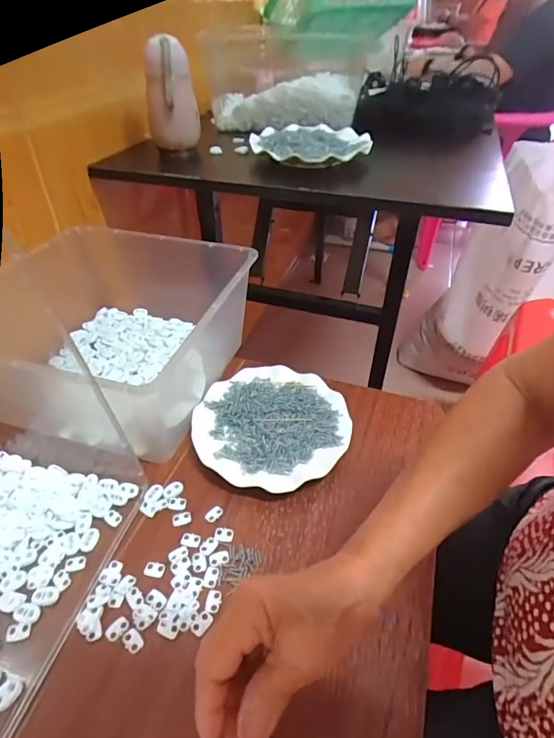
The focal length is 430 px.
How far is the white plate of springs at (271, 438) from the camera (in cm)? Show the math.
Edges: (190, 429), (352, 429)
Real size ≈ 19.5 cm
Size in pixels = 352 - 190 = 162 px
Depth = focal length × real size / size in pixels = 430 × 19.5 / 162 = 51.8 cm
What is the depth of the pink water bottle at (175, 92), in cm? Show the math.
Edges: (163, 32), (178, 151)
Real size ≈ 17.9 cm
Size in pixels = √((178 - 163)² + (151 - 32)²) = 120 px
Depth = focal length × real size / size in pixels = 430 × 17.9 / 120 = 64.1 cm
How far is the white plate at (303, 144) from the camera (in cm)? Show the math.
Edges: (249, 144), (372, 144)
Real size ≈ 19.0 cm
Size in pixels = 372 - 249 = 123 px
Depth = focal length × real size / size in pixels = 430 × 19.0 / 123 = 66.4 cm
